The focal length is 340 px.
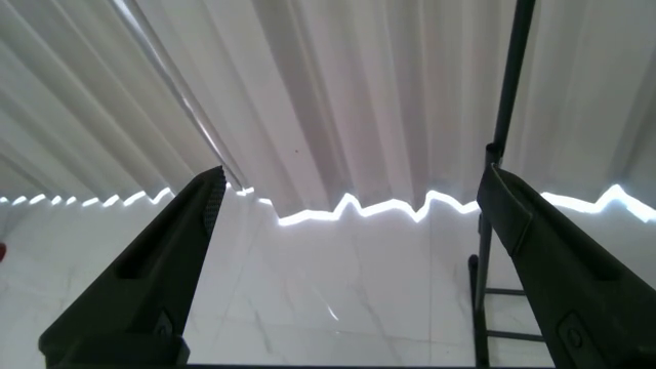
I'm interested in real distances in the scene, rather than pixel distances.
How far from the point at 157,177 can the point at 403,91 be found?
4.237ft

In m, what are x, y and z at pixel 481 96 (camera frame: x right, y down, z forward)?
(0.472, -0.271, 0.992)

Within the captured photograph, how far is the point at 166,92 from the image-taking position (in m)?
1.264

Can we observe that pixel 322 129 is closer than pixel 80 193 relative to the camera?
Yes

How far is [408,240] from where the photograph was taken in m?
1.262

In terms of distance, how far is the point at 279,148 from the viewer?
1.277 meters

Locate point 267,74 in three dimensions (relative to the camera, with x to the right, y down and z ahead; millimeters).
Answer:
(-183, -356, 1048)

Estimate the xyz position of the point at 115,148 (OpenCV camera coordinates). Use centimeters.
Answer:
(-98.5, -18.1, 154.7)

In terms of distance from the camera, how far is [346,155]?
1.279 metres

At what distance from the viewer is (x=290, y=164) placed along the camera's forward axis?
1.327 metres

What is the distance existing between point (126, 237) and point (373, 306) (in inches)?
50.06

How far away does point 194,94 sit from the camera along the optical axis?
1.247 meters

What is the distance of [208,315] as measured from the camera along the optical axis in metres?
1.270

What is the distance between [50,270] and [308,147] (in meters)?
1.472

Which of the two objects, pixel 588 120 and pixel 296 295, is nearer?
pixel 588 120

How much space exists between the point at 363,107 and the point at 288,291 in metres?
0.729

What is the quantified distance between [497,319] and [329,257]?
1.981 ft

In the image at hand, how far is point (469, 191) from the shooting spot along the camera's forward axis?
1.247 meters

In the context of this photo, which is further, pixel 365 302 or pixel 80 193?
pixel 80 193

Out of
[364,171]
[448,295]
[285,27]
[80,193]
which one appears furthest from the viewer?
[80,193]

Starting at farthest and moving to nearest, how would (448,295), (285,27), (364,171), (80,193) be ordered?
(80,193) > (364,171) > (448,295) > (285,27)

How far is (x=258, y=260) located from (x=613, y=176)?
1.322m

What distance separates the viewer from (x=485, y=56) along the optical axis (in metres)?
0.900
